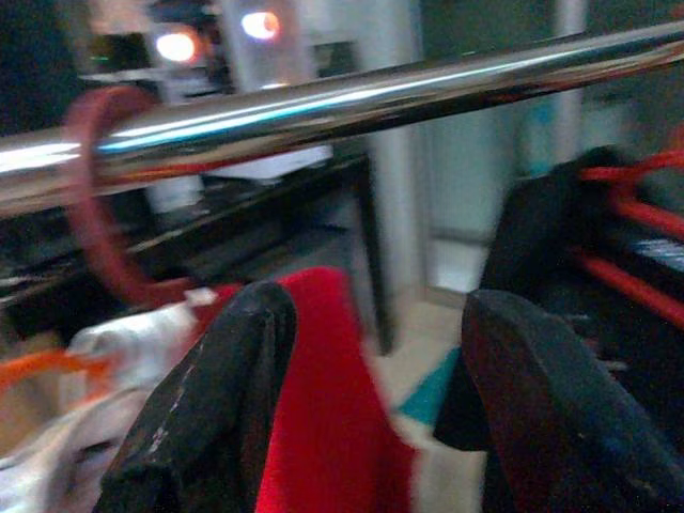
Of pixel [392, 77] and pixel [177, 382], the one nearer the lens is pixel [177, 382].
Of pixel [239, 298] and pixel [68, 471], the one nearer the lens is pixel [239, 298].
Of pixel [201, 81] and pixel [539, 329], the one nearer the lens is pixel [539, 329].
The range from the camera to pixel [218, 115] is 141 mm.
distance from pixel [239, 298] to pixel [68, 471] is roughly 160 mm
